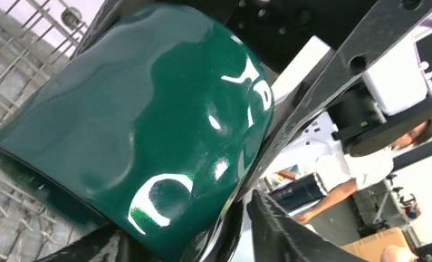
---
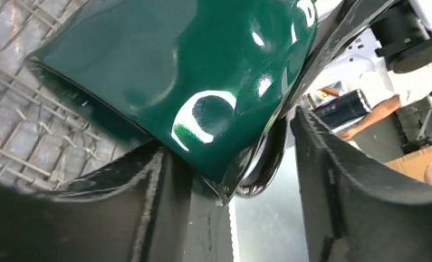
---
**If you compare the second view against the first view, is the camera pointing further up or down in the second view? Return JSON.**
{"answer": "down"}

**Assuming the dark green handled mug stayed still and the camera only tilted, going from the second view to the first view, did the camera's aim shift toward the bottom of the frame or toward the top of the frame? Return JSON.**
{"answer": "toward the top of the frame"}

